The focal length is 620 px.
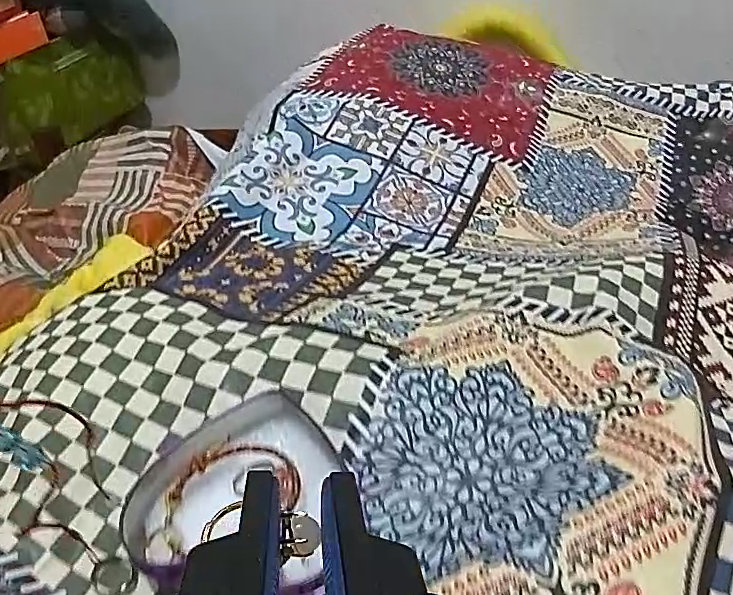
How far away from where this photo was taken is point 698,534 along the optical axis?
0.685ft

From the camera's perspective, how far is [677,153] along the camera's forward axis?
580 mm

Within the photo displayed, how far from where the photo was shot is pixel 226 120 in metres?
1.713

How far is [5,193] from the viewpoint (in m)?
1.543

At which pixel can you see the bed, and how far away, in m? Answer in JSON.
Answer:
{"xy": [559, 380], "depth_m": 0.307}

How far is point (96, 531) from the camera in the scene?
25.9cm

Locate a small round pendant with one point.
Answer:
[304, 532]

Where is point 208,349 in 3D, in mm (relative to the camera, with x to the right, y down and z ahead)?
(-87, 28, 332)

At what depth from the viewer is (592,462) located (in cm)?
25.4

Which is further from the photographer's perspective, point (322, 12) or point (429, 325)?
point (322, 12)

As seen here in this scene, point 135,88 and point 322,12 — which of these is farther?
point 135,88

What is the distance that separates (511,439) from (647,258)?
19.3 cm

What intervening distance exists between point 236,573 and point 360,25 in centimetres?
148.7

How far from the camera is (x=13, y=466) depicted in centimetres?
27.8

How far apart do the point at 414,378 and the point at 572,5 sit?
1.193 m

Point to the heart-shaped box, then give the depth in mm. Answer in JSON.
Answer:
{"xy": [159, 490], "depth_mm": 248}

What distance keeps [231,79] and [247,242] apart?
1.297 metres

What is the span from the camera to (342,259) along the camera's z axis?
1.515ft

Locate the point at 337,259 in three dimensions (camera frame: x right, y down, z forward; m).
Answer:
(-0.021, -0.028, 0.460)

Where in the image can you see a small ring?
(111, 577)

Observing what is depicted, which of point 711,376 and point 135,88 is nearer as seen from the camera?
point 711,376
